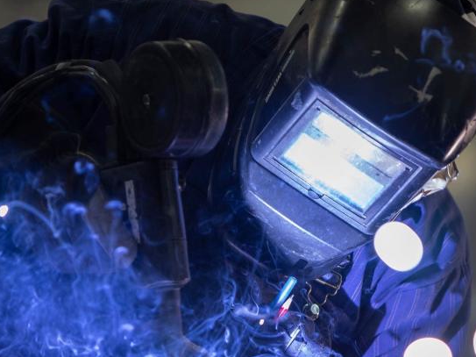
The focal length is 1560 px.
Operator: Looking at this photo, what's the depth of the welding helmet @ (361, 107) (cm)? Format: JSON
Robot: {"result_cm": 137.1}
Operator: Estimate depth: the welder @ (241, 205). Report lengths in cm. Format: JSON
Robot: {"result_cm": 150.4}
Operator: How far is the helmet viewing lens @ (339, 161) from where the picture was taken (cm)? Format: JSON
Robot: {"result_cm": 143.0}
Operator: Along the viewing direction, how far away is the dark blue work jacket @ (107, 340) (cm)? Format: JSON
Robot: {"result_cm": 150.8}
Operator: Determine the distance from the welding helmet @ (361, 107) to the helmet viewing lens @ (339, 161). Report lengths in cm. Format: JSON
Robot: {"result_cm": 7.6}
